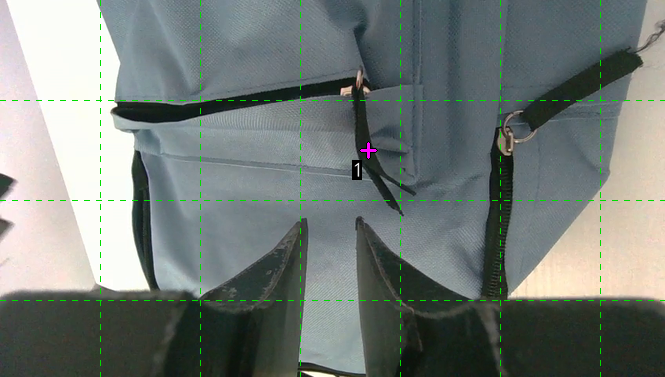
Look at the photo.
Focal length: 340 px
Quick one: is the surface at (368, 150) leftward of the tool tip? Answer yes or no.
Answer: No.
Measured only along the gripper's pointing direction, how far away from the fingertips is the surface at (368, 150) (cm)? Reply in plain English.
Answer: 1.6 centimetres from the fingertips.
